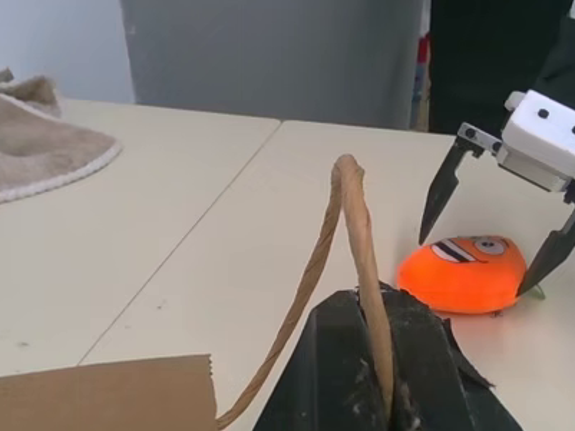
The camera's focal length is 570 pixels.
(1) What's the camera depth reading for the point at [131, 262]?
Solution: Somewhere near 0.437 meters.
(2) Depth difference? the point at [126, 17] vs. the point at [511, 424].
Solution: Around 0.912 meters deeper.
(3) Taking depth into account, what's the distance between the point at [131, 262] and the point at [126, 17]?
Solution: Approximately 0.662 meters.
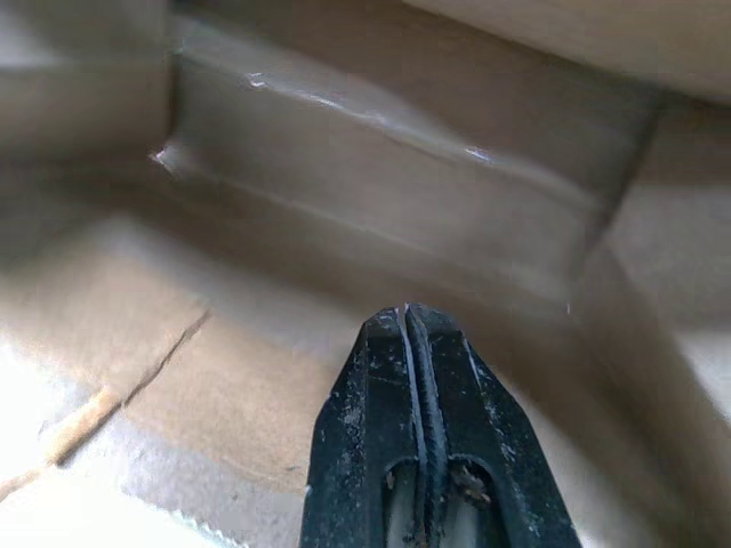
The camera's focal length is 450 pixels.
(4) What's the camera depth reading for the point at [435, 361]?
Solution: Somewhere near 0.074 meters.
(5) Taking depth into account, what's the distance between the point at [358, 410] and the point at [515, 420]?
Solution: Approximately 0.025 meters.
